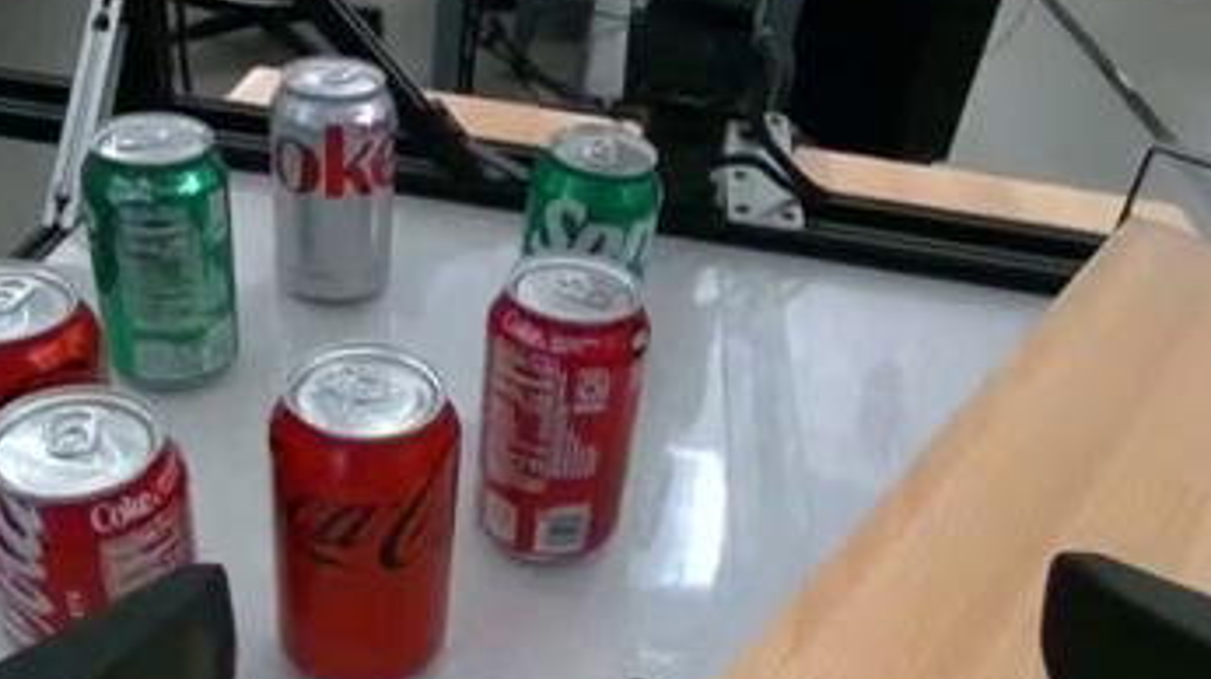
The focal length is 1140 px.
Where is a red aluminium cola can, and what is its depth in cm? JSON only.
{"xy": [5, 334], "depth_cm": 37.8}
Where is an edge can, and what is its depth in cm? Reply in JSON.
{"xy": [155, 176], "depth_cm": 49.2}
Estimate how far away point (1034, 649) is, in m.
0.272
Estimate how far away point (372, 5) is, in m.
3.202
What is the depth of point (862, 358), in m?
0.657
